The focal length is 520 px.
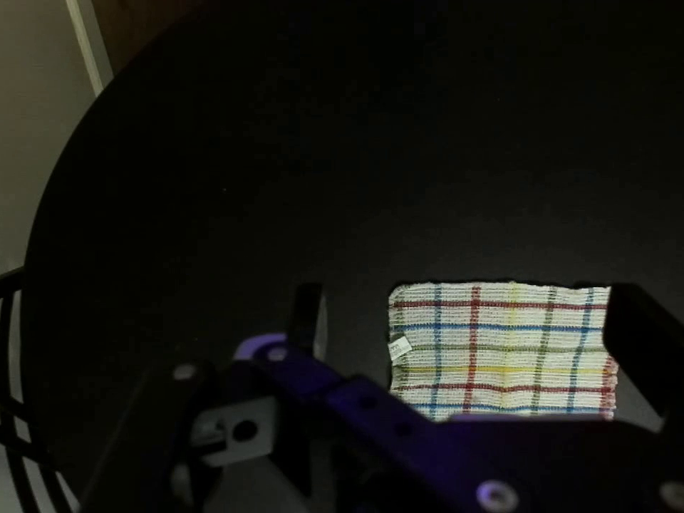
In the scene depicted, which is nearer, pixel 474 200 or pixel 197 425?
pixel 197 425

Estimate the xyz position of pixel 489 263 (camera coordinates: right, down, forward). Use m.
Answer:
(0.169, 0.009, 0.588)

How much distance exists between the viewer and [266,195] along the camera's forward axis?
0.589 metres

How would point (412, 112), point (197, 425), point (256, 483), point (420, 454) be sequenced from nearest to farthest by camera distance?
point (420, 454) → point (197, 425) → point (412, 112) → point (256, 483)

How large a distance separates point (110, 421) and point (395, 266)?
43.8 centimetres

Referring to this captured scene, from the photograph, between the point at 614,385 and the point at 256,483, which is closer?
the point at 614,385

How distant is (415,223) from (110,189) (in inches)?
13.64

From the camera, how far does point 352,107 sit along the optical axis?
548mm

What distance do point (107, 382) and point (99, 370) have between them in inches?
0.73

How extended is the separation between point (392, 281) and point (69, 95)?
2.846 feet

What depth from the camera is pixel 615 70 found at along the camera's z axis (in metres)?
0.510

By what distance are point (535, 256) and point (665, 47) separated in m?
0.243

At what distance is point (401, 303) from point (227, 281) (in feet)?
0.681

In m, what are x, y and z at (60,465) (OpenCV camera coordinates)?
(-0.390, 0.291, 0.750)

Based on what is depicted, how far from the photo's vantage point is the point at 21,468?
795mm

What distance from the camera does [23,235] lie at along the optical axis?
96.3cm

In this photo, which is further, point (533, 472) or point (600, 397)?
point (600, 397)

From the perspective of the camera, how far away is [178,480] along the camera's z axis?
0.083 m

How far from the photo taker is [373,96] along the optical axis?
0.542m

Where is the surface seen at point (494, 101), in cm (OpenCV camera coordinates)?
(15.8, -16.0, 53.1)

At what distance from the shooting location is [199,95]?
56.2 cm

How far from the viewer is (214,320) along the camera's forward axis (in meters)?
0.647

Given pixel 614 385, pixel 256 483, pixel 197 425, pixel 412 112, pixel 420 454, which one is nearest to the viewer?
pixel 420 454
